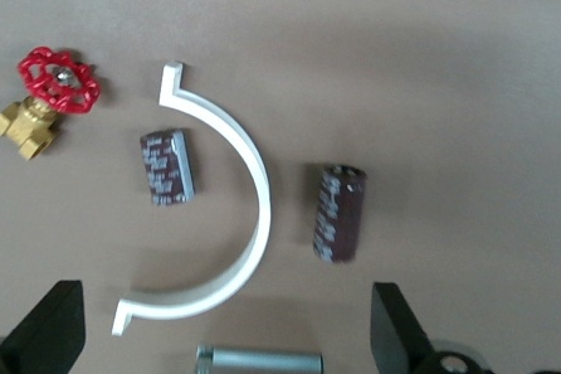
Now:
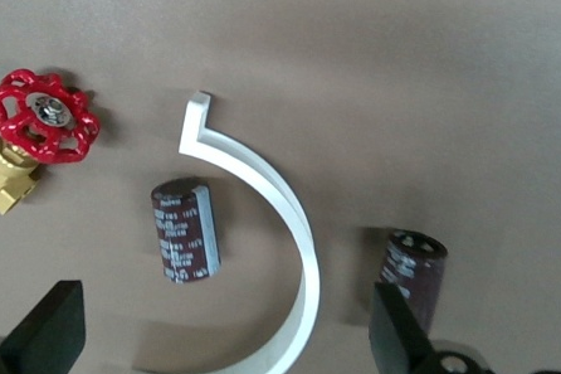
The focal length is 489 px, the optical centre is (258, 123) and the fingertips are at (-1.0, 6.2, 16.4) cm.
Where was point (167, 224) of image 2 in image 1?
[152, 159]
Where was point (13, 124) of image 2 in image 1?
[37, 83]
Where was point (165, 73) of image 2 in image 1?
[148, 49]
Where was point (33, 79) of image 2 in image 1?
[50, 54]
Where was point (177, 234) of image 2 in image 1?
[160, 167]
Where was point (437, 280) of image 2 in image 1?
[360, 198]
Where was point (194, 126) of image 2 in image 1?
[169, 84]
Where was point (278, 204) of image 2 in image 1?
[239, 148]
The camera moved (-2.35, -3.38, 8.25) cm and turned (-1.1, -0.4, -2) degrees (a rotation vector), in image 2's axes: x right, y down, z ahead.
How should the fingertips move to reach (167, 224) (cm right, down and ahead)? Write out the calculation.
Same point in image 1: (152, 159)
Lens distortion: small
Without the rotation = (152, 159) rotated by (1.1, 0.4, 2) degrees = (155, 146)
Shift in y = 146 − 224 = -78 px
Pixels from centre = 146 − 123 = 23 px
Depth = (focal length × move down − pixels from centre × move ahead) / shift = (489 × (-3.38) − 23 × 8.25) / (-78) = (-1652.82 − 189.75) / (-78) = -1842.57 / (-78) = 23.6 cm
Right of the camera = (x − centre x) × depth / focal length = (167 − 258) × 23.6 / 489 = -4.4 cm
Down from the camera = (y − centre y) × depth / focal length = (224 − 123) × 23.6 / 489 = 4.9 cm
Offset = (right, down, depth) − fingertips = (-4.4, 4.9, 23.6) − (-1.0, 6.2, 16.4) = (-3.4, -1.3, 7.2) cm
Between the fingers? no
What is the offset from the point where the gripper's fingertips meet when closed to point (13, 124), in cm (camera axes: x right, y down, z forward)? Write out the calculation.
Same point in image 1: (37, 83)
Lens distortion: small
Without the rotation = (37, 83) rotated by (1.1, 0.4, 2) degrees = (42, 66)
Shift in y = 66 − 124 = -58 px
Pixels from centre = 66 − 123 = -57 px
Depth = (focal length × move down − pixels from centre × move ahead) / shift = (489 × (-3.38) − (-57) × 8.25) / (-58) = (-1652.82 − (-470.25)) / (-58) = -1182.57 / (-58) = 20.4 cm
Right of the camera = (x − centre x) × depth / focal length = (13 − 258) × 20.4 / 489 = -10.2 cm
Down from the camera = (y − centre y) × depth / focal length = (124 − 123) × 20.4 / 489 = 0.0 cm
Offset = (right, down, depth) − fingertips = (-10.2, 0.0, 20.4) − (-1.0, 6.2, 16.4) = (-9.2, -6.2, 4.0) cm
Between the fingers? no
